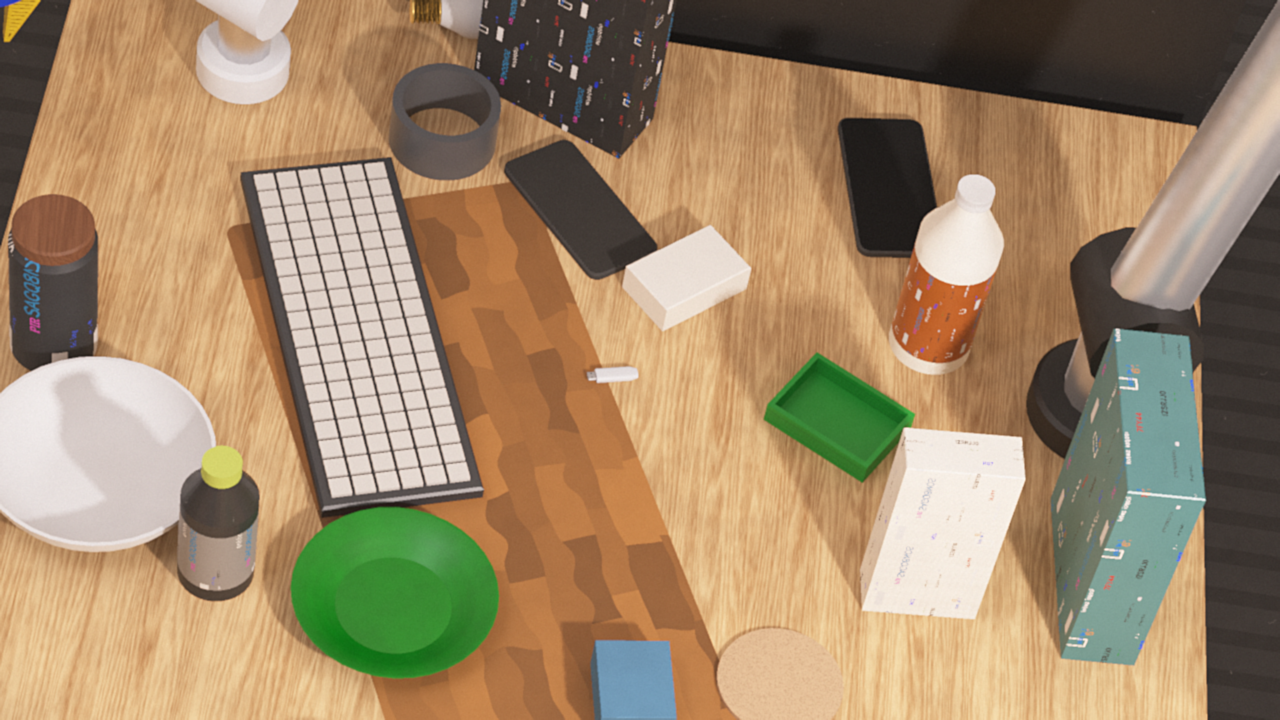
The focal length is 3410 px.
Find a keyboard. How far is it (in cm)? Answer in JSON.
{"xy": [359, 337], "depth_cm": 276.7}
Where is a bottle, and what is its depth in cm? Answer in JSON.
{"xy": [218, 527], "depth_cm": 253.3}
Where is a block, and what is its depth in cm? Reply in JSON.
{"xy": [686, 277], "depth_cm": 283.8}
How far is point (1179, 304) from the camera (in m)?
2.677
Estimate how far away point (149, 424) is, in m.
2.689
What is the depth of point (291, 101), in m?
2.945
